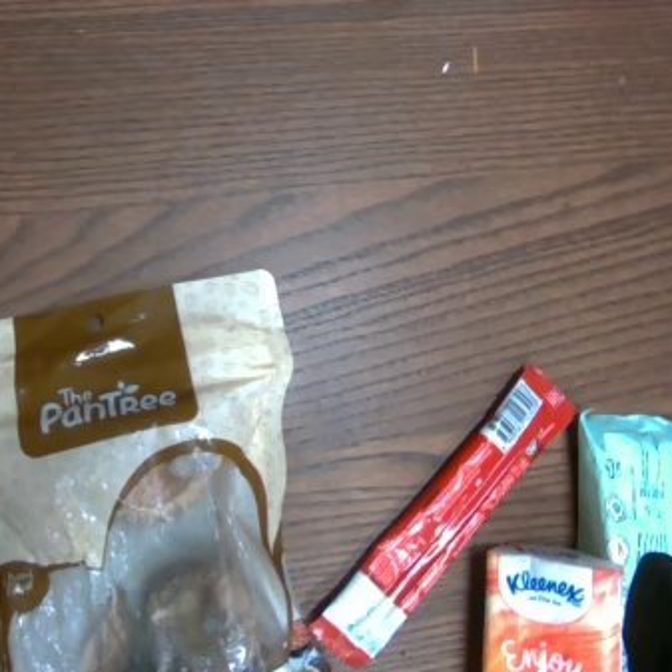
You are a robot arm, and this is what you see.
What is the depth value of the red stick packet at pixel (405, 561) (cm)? 28.6 centimeters
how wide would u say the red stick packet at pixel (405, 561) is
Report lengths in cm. 3.0 centimeters
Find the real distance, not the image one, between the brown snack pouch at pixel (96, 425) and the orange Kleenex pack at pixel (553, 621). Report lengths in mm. 203 millimeters
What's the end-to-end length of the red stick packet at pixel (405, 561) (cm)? 15.8 centimeters
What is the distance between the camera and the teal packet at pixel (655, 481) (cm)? 29.5 centimeters
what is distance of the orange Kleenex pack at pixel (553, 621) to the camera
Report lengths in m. 0.267 meters
